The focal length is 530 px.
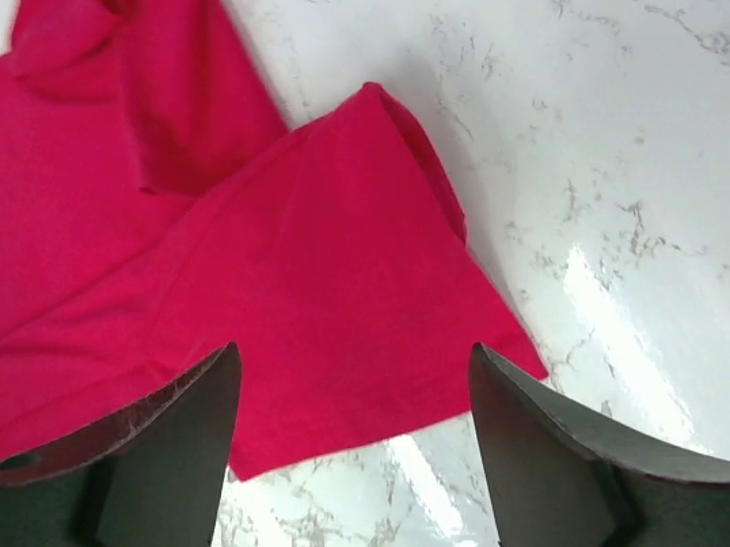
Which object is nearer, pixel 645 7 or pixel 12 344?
pixel 645 7

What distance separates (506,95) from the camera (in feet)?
0.827

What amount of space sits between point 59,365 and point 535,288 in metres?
0.301

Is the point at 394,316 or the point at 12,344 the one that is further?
the point at 12,344

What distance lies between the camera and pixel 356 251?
0.263m

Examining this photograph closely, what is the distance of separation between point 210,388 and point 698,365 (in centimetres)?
22.5

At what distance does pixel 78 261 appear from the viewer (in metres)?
0.329

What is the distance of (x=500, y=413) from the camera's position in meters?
0.116

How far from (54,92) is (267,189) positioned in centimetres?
15.6

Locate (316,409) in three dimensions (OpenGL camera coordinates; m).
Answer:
(-0.027, -0.075, -0.291)

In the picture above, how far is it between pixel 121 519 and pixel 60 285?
308 millimetres

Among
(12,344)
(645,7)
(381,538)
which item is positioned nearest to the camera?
(645,7)

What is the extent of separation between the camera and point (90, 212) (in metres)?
0.321

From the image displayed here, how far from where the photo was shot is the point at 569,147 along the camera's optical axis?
24.7cm

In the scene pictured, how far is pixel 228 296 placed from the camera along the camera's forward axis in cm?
29.9

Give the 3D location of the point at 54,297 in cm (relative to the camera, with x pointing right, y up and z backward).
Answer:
(-20.1, -1.6, -33.8)

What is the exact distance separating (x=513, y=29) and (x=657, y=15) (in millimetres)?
60

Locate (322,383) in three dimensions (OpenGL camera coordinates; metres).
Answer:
(-0.023, -0.060, -0.288)

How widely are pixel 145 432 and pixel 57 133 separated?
0.302 m

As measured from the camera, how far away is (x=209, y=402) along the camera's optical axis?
117 millimetres

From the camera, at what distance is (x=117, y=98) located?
1.003ft

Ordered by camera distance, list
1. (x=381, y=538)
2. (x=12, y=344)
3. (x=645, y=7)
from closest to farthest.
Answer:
(x=645, y=7)
(x=381, y=538)
(x=12, y=344)

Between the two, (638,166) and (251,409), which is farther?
(251,409)
